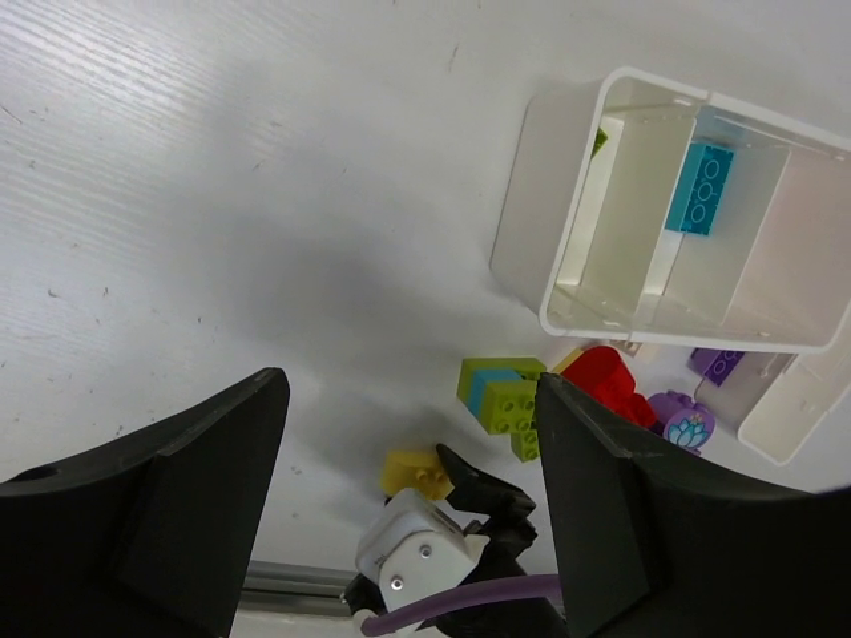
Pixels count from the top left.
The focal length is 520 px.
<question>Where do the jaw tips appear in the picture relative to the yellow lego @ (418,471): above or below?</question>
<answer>Above.</answer>
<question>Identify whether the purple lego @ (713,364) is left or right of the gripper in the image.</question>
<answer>Right.</answer>
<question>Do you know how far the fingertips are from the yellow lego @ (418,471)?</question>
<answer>26 centimeters.</answer>
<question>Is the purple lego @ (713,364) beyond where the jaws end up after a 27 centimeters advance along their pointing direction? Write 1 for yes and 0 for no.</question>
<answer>0</answer>
